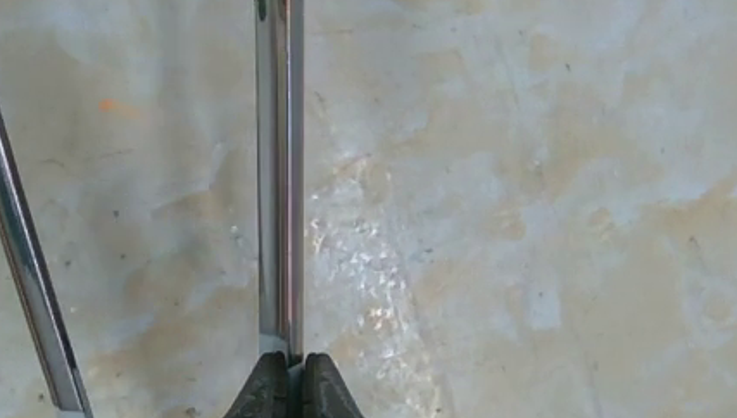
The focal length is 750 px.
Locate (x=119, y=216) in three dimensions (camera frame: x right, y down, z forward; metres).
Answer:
(-0.065, 0.002, 0.192)

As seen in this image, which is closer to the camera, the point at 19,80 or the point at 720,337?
the point at 19,80

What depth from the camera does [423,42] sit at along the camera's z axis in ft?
0.69

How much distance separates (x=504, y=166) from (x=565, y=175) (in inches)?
0.75

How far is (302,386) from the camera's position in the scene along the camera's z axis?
121mm

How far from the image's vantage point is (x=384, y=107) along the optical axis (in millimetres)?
208

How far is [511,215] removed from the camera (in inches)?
8.62

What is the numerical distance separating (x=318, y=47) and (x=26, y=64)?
75 millimetres

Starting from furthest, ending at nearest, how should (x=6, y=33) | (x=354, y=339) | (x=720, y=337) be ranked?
(x=720, y=337) → (x=354, y=339) → (x=6, y=33)

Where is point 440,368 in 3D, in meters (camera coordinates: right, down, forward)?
(0.021, 0.047, 0.217)

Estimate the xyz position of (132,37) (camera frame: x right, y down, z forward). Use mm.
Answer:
(-61, -44, 191)

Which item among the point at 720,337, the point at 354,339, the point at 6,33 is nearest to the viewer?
the point at 6,33

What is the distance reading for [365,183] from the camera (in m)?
0.21

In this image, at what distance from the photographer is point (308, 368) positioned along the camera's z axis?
0.13 metres

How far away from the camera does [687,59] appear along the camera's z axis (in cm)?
23.0

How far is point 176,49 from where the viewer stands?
193 millimetres

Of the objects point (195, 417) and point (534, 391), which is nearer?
point (195, 417)

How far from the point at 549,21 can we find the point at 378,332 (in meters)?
0.10

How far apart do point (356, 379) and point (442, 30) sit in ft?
0.33

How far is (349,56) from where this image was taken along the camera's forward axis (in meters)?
0.20

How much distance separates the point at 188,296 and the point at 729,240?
165 millimetres

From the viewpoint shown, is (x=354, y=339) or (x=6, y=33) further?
(x=354, y=339)

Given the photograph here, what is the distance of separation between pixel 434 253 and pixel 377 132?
3.8cm
